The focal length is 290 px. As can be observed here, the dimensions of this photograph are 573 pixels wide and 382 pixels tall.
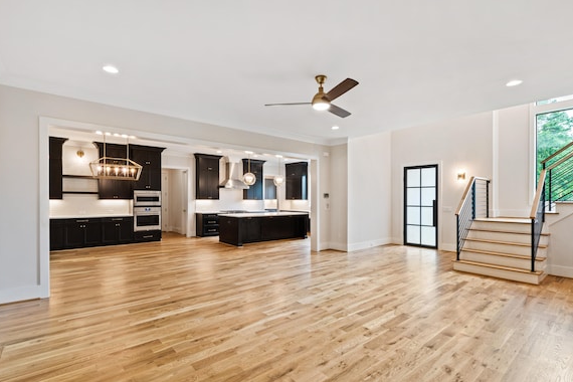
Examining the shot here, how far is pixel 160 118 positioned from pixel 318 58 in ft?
10.3

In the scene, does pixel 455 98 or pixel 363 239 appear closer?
pixel 455 98

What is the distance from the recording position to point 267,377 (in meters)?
2.12

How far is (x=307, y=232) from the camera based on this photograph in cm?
1030

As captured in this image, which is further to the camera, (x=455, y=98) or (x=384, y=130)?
(x=384, y=130)

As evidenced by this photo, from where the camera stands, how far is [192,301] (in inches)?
148

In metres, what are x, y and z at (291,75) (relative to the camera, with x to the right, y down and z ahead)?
(0.07, -1.43, 3.56)

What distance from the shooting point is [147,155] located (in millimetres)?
9037

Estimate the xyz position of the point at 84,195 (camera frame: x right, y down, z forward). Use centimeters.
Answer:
(-565, 13, 830)

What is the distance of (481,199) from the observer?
6.61 m

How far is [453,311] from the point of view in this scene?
10.8 feet

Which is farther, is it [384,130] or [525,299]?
[384,130]

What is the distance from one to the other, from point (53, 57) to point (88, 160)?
6.03m

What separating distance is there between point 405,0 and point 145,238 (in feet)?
29.3

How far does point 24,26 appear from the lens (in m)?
2.71

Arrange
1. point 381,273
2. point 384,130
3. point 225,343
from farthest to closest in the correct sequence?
point 384,130 > point 381,273 > point 225,343

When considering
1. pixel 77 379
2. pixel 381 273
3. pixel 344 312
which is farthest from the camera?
pixel 381 273

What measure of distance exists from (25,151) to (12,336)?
234cm

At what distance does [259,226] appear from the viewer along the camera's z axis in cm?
863

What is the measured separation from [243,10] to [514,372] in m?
3.57

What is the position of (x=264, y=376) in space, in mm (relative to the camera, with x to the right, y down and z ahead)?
(-158, 1400, 2132)

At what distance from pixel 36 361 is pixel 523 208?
27.9 ft

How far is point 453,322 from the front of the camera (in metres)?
3.00
